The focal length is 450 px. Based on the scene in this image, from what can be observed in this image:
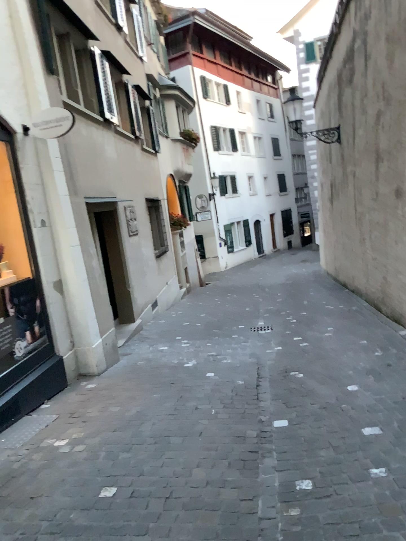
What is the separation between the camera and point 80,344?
4988mm

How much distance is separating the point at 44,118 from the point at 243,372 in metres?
3.22

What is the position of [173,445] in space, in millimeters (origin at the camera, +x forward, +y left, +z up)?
(3027, 193, -1225)

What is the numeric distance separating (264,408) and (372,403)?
31.7 inches

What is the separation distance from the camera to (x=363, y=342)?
4.94 meters

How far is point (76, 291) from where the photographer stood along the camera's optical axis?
16.3ft

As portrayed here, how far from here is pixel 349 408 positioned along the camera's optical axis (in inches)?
129

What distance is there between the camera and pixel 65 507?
94.3 inches

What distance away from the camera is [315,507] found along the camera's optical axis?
2.20 meters

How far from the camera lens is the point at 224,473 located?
8.59ft

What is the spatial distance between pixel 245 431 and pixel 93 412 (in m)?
1.37

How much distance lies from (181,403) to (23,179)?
8.77ft

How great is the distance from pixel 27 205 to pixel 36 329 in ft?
4.09

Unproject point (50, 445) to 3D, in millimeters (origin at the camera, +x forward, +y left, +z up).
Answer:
(3176, 1071, -1285)

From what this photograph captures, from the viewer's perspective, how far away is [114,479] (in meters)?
2.65

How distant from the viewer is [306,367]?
4.39 meters

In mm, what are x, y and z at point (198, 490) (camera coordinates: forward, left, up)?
(2465, 18, -1241)

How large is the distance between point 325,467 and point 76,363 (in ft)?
10.6
